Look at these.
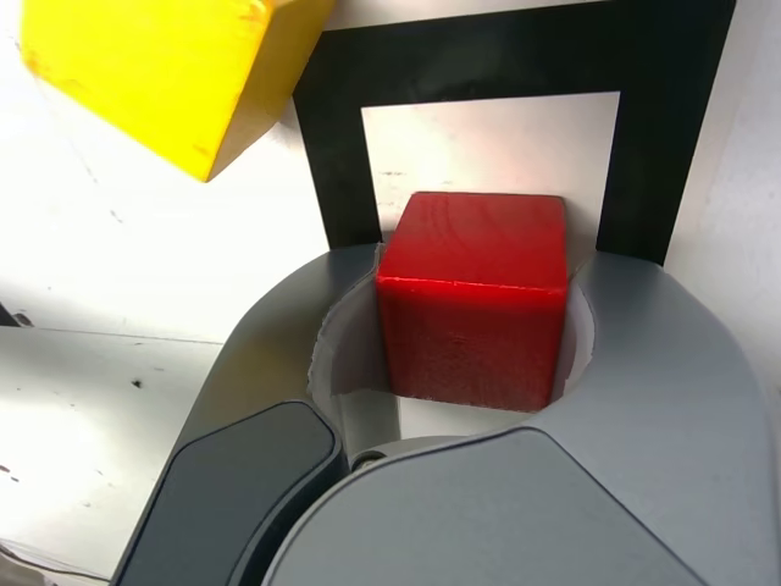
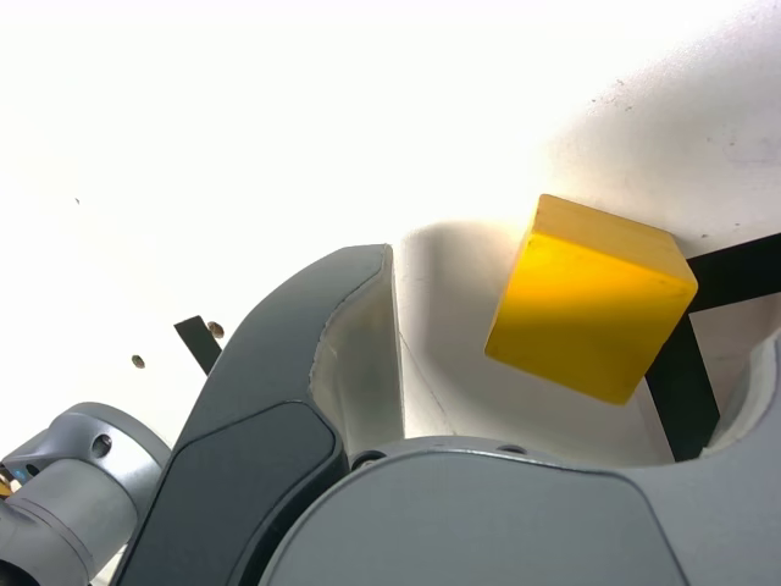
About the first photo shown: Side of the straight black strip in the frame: right.
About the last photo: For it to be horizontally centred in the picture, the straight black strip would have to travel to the left.
